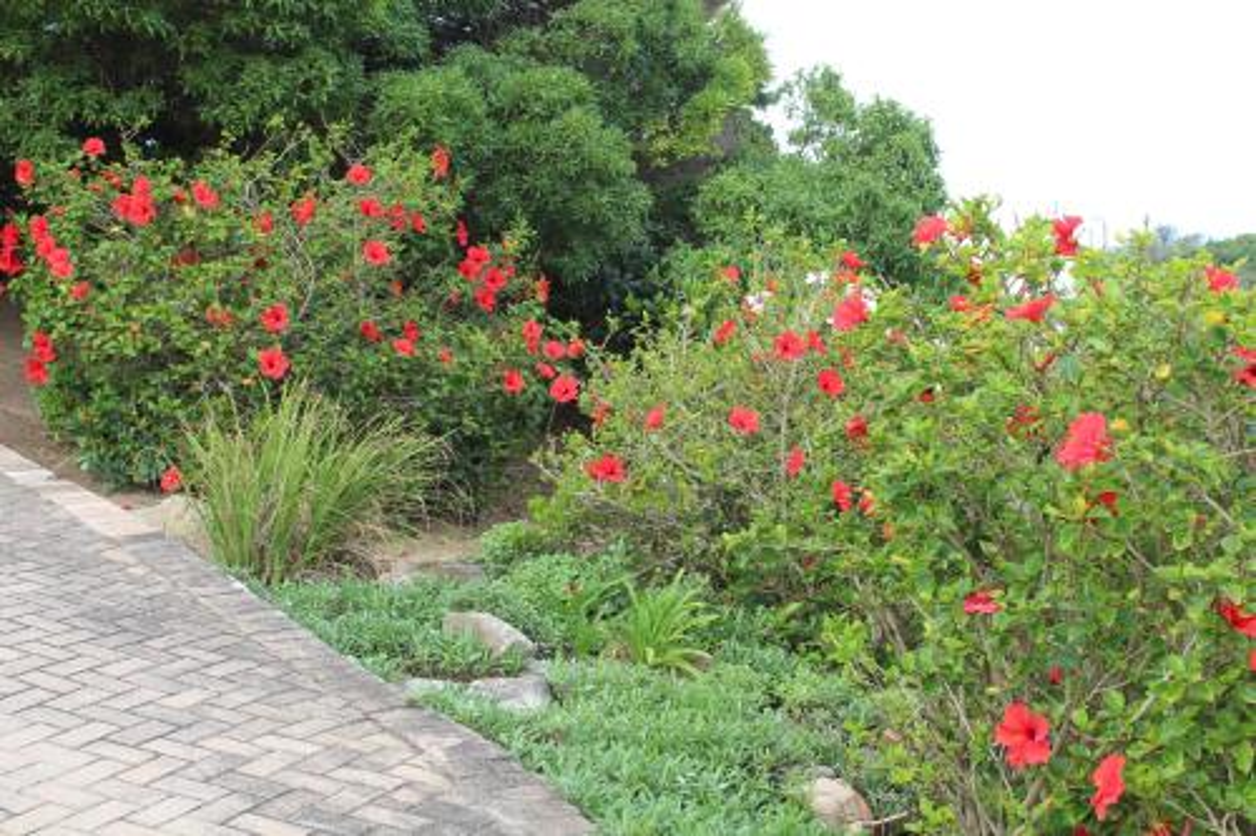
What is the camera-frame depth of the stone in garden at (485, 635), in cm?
511.3
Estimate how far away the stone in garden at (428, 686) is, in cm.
462.1
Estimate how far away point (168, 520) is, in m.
6.719
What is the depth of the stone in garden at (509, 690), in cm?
468.4
